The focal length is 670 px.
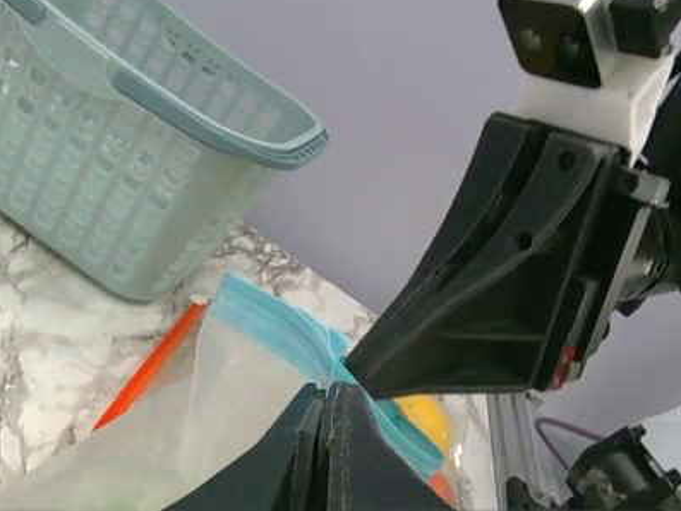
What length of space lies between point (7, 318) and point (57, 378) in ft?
0.183

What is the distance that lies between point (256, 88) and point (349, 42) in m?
0.167

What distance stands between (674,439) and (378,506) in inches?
20.56

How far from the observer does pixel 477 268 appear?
0.245m

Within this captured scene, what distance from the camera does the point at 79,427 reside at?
40.8 centimetres

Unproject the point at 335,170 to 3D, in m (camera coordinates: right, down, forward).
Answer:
(-0.005, -0.096, 0.788)

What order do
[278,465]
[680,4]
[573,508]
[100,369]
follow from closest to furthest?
[278,465] < [680,4] < [100,369] < [573,508]

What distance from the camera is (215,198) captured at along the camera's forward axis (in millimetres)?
482

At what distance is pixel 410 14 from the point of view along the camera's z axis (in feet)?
2.355

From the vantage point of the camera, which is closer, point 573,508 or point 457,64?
point 573,508

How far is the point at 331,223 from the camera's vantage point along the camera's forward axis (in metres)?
0.810

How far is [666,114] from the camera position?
0.283 meters

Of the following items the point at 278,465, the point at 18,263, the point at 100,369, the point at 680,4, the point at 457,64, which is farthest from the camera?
the point at 457,64

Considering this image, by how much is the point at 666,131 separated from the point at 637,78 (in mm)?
48

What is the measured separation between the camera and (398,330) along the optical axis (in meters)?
0.240

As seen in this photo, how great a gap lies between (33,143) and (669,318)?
2.314 ft

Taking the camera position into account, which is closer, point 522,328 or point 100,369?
point 522,328

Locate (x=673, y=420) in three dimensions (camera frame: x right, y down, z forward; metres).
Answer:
(0.270, 0.134, 0.524)

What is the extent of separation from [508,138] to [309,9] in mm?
524

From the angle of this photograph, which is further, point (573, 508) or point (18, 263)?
point (573, 508)

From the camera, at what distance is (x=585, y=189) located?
0.802 ft

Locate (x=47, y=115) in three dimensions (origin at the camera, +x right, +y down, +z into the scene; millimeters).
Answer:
(-200, -94, 472)

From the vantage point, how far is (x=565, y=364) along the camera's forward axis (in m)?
0.264
